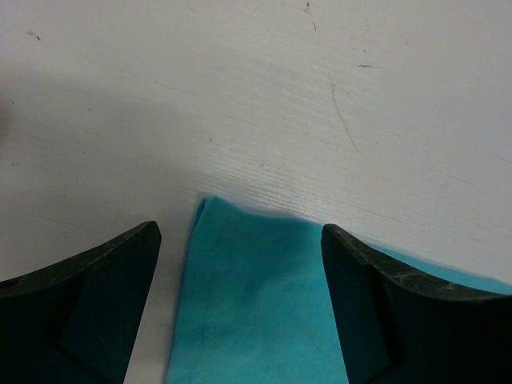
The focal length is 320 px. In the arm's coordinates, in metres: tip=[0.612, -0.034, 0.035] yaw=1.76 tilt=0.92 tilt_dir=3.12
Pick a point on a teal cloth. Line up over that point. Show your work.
Teal cloth: at (254, 319)
Going straight down, the gripper lands at: (233, 228)
Error right in the image ≈ 0.013 m
Error up in the image ≈ -0.049 m
Image right, in the arm's axes = (cos(yaw), sin(yaw)) = (cos(1.76), sin(1.76)) = (-0.188, 0.982)
Image up, in the arm's axes = (-sin(yaw), cos(yaw)) = (-0.982, -0.188)
Move = error right · image right + error up · image up = 0.013 · (-0.188, 0.982) + (-0.049) · (-0.982, -0.188) = (0.046, 0.022) m
New position = tip + move = (0.612, -0.034) + (0.046, 0.022) = (0.658, -0.012) m
Length of the move = √(0.046² + 0.022²) = 0.051 m
Lined up before moving (within 0.02 m)? 0.051 ≥ 0.02, so no
